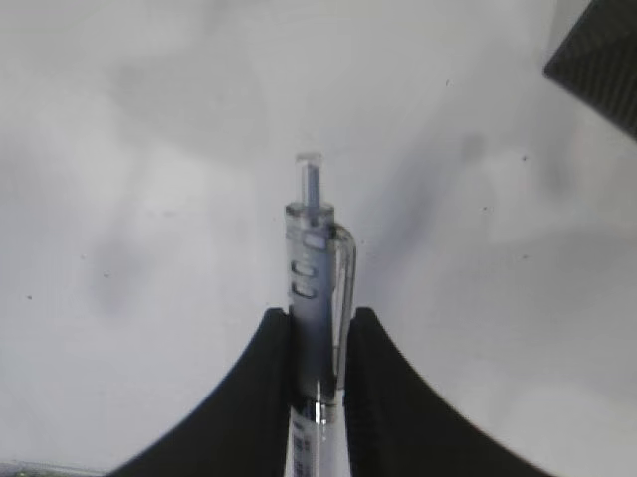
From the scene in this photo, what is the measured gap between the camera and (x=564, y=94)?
0.164 meters

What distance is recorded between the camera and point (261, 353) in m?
0.094

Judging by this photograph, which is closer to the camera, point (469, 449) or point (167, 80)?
point (469, 449)

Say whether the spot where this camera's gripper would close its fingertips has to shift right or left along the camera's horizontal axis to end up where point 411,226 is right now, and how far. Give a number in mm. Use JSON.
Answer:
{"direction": "right", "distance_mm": 34}

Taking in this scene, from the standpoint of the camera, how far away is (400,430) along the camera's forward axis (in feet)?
0.228

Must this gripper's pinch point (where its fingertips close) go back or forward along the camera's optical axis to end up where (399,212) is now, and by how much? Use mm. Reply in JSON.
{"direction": "forward", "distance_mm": 52}

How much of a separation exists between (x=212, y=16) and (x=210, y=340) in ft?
0.377

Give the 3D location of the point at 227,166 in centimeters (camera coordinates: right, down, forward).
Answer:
(-3.3, -1.9, 17.2)

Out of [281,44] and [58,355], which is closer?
[281,44]

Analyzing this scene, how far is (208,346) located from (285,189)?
0.066 metres

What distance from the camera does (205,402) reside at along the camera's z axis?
0.258ft

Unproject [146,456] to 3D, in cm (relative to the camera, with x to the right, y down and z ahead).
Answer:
(-2.2, 3.1, 6.4)

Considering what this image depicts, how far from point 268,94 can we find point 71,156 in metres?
0.073

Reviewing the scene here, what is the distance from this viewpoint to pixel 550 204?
171 millimetres

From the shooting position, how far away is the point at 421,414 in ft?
0.243

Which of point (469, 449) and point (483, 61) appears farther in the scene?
point (483, 61)

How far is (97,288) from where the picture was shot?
0.182m

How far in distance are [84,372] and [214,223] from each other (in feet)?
0.255

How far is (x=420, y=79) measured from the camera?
0.165 metres

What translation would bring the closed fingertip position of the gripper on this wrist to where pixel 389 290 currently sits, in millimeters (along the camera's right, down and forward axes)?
(26, 1, 57)

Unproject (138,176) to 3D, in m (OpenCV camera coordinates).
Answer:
(-0.064, -0.015, 0.174)

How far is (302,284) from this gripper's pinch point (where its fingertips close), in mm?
19

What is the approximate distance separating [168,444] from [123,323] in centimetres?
12.9

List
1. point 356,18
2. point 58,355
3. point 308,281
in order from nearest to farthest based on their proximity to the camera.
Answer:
point 308,281 → point 356,18 → point 58,355

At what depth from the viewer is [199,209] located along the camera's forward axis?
17.5 cm

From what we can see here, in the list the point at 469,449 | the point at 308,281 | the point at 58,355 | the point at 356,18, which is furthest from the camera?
the point at 58,355

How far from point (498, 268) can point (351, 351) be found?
0.097 meters
